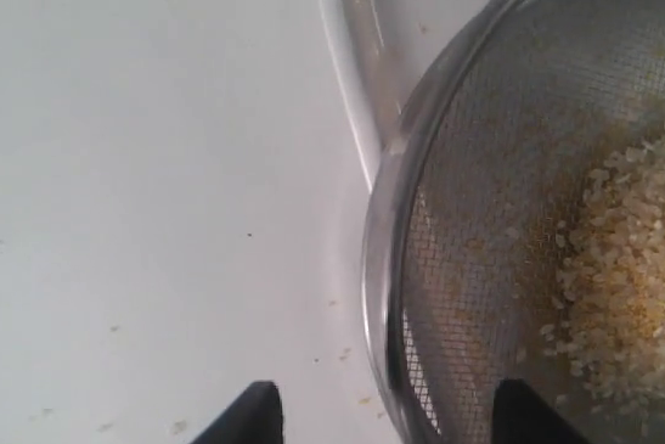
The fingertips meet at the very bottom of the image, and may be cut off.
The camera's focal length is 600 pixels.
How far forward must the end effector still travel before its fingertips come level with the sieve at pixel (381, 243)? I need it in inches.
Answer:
3.4 in
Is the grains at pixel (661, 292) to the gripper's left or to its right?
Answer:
Right
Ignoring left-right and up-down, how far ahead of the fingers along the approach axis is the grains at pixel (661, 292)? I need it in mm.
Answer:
84 mm
